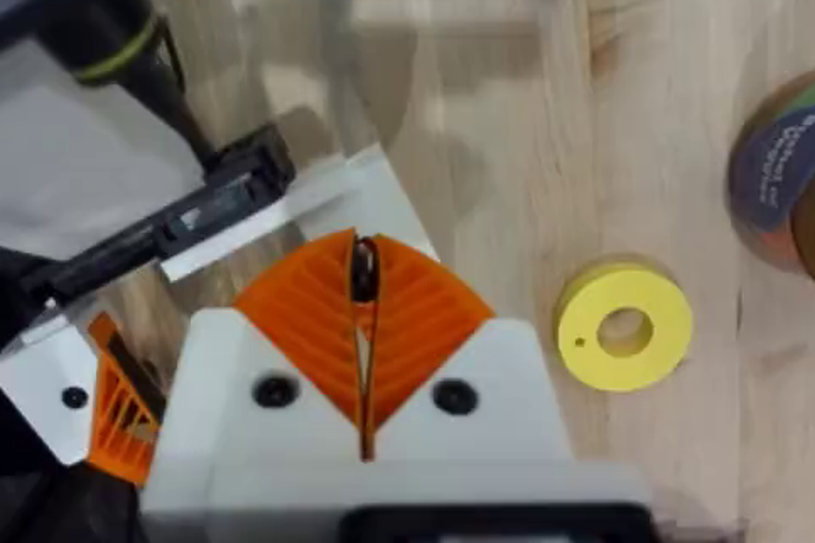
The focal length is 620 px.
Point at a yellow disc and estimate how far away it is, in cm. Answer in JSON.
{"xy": [626, 365], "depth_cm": 41.6}
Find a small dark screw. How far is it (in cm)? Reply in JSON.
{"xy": [453, 392], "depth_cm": 13.5}
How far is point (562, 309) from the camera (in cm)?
41.1
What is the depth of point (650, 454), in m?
0.454
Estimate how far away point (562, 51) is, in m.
0.375
